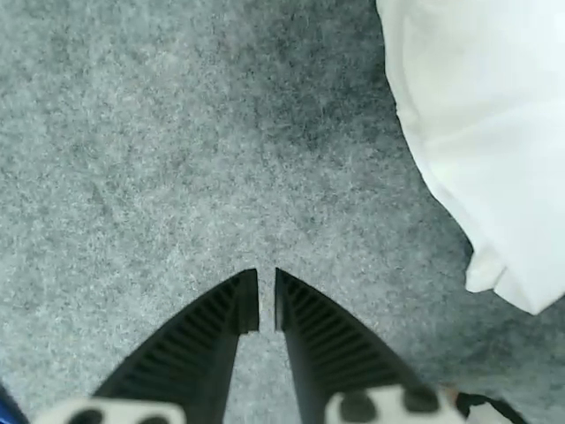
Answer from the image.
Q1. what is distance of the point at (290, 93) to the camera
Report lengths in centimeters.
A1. 15.6 centimeters.

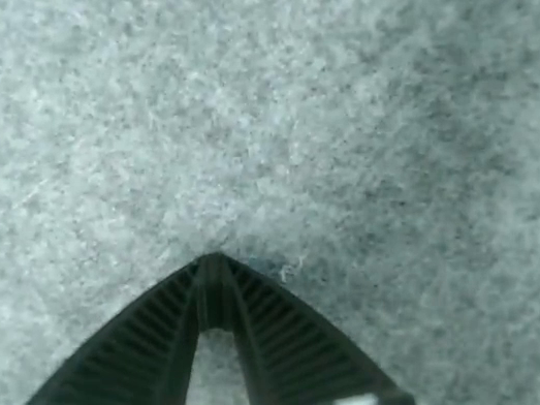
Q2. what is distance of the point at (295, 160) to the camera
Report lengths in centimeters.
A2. 13.5 centimeters.

